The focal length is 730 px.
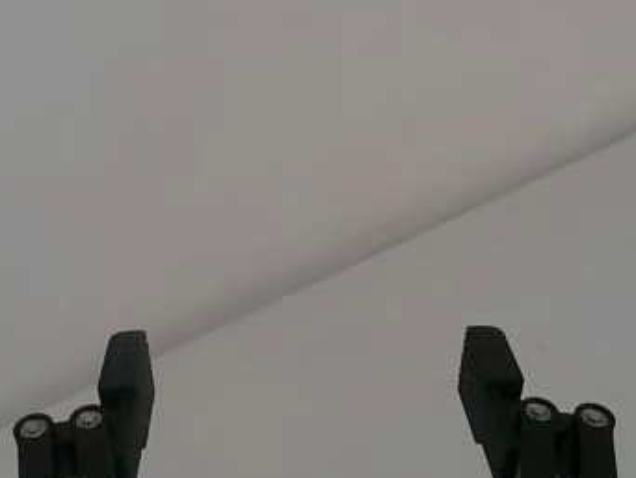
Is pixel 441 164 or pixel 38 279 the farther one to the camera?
pixel 441 164

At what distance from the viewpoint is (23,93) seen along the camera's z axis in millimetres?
342

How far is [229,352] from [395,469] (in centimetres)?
11.3

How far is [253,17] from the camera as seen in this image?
1.274 ft

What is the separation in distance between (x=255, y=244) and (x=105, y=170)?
0.096 meters

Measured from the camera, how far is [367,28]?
42.5 centimetres

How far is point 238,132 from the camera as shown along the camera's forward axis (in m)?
0.404

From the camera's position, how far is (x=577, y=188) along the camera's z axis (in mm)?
493

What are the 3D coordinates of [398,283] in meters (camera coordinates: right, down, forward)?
(0.045, 0.025, 0.412)

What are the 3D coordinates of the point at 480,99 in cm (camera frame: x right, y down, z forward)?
(10.5, -9.0, 48.6)

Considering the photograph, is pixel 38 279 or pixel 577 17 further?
pixel 577 17

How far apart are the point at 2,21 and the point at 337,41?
0.586ft

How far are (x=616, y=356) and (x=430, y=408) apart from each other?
3.70 inches

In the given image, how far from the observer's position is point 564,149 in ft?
1.771

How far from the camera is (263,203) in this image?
41.9 centimetres

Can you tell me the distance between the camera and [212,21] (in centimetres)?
37.7

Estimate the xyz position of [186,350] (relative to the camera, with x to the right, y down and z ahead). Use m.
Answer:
(-0.069, 0.058, 0.378)

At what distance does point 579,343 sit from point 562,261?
0.237ft

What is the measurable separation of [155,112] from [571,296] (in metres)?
0.237

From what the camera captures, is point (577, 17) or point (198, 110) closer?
point (198, 110)

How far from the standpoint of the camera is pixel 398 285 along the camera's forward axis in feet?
1.344
